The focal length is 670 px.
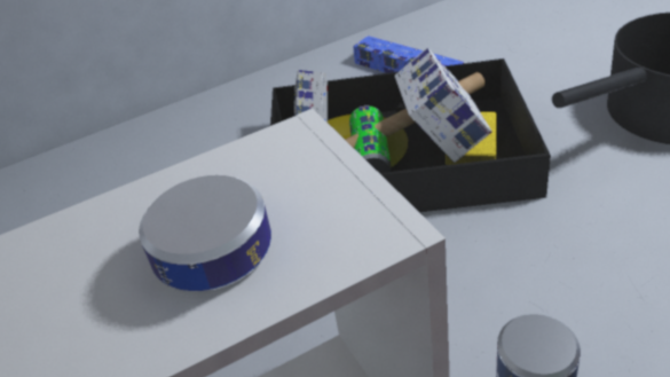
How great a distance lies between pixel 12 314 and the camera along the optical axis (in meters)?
0.446

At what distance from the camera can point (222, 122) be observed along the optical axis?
1180mm

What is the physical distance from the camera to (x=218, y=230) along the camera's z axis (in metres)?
0.431

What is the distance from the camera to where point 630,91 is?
3.221ft

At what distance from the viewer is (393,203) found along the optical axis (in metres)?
0.483

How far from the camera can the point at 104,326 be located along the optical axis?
42.9cm

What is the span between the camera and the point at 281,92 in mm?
1104

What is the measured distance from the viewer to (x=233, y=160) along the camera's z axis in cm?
54.6

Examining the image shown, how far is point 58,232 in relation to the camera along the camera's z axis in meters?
0.505
